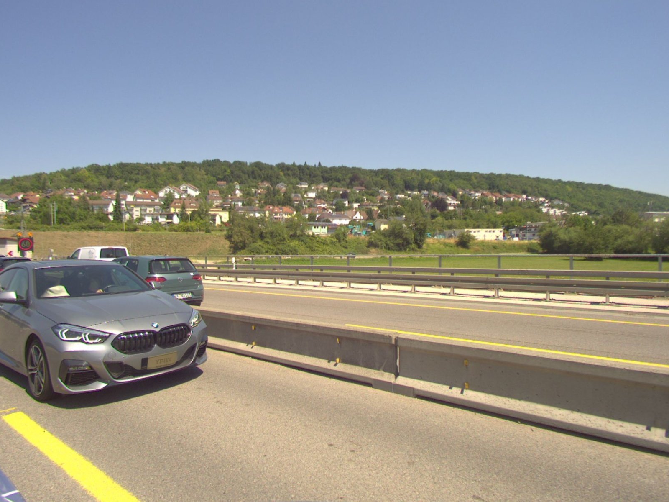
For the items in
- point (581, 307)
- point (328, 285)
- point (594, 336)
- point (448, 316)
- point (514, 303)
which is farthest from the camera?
point (328, 285)

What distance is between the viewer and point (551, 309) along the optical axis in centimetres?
1076

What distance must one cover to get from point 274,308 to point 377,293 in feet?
14.7

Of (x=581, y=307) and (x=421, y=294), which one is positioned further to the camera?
(x=421, y=294)

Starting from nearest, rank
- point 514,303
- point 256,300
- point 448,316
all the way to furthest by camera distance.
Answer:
point 448,316, point 514,303, point 256,300

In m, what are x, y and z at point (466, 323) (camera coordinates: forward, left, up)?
(8.87, -2.71, -1.47)

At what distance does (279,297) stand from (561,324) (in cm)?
855

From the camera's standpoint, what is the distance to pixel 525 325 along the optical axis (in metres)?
8.52

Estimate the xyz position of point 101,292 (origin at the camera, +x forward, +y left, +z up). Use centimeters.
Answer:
(555, 322, -55)

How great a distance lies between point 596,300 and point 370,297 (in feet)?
20.3

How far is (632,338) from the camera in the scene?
7153mm

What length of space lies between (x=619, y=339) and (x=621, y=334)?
20.4 inches

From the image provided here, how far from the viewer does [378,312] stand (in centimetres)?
1033

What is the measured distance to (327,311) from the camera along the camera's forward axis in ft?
34.4

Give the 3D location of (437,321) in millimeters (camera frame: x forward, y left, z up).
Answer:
(9039, -2169, -1454)

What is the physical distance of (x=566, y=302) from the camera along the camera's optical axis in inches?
449

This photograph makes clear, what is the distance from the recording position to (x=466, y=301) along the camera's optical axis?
12301 millimetres

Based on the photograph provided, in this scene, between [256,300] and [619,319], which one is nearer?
[619,319]

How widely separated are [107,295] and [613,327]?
8889 mm

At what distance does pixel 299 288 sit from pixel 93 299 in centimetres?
1162

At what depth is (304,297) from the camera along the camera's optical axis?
14173 mm

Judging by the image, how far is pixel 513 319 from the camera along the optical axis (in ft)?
30.8
